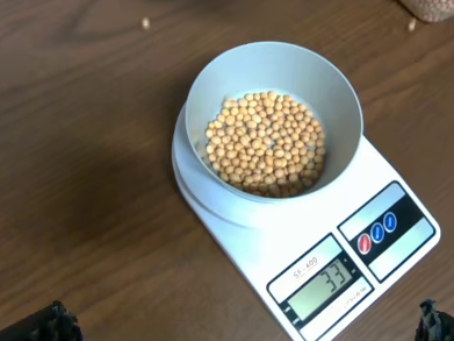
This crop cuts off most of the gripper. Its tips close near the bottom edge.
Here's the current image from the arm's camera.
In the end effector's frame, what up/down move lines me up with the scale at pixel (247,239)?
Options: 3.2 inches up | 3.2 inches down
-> 3.2 inches down
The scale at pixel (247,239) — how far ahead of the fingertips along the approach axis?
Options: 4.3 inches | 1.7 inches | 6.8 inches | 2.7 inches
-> 6.8 inches
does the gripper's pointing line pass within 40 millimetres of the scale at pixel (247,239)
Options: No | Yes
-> No
